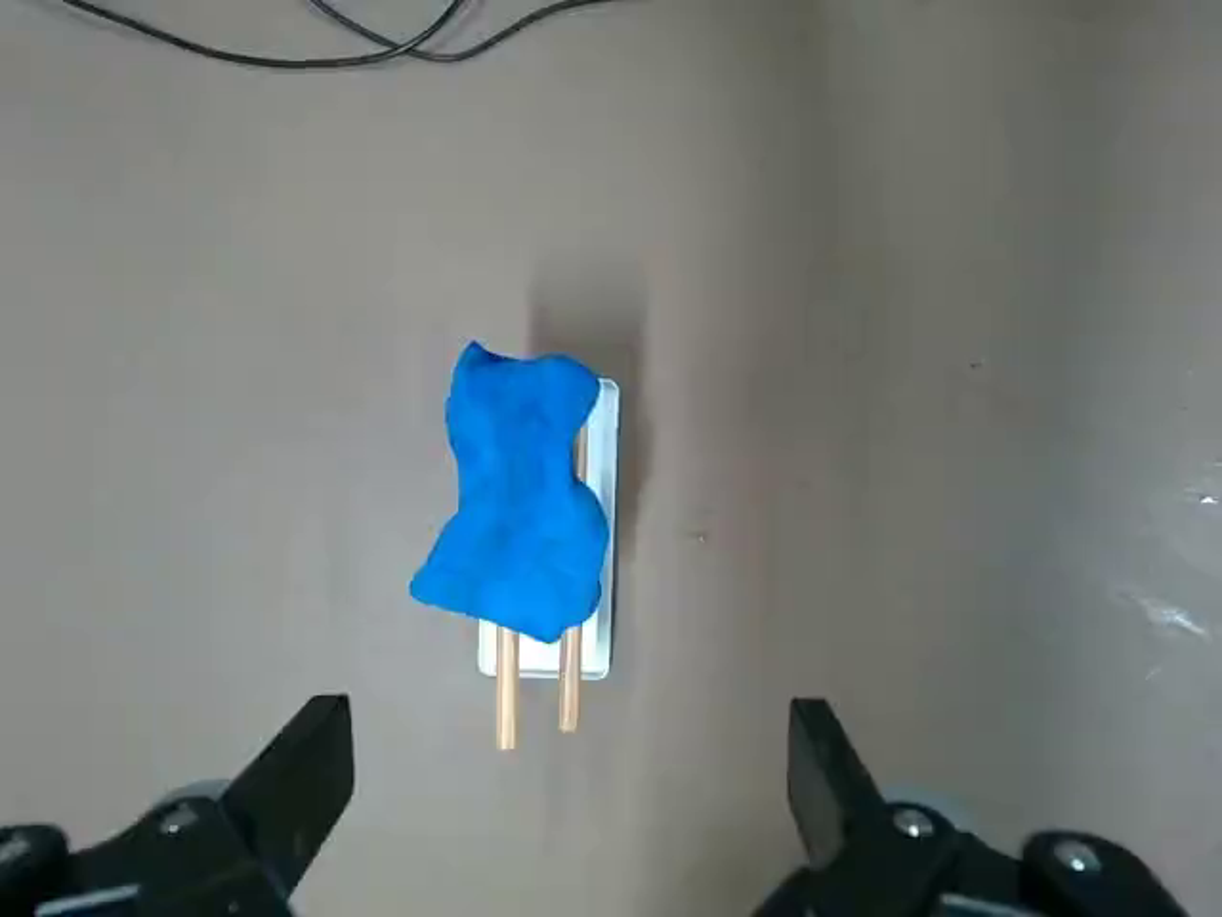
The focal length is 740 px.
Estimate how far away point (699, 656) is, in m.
0.60
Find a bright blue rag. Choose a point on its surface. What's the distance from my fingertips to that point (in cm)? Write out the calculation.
Where the fingertips would meet: pixel (575, 709), depth: about 15.6 cm
Bright blue rag: pixel (516, 562), depth: about 42.1 cm
Ahead = object depth - fingertip depth = 42.1 - 15.6 = 26.5 cm
Right of the fingertips: about -4.7 cm
Down from the fingertips: about 0.2 cm
Total distance = sqrt(ahead^2 + right^2 + down^2) = sqrt(26.5^2 + (-4.7)^2 + 0.2^2) = 26.9 cm
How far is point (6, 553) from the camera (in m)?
0.59
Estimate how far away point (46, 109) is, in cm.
56.1
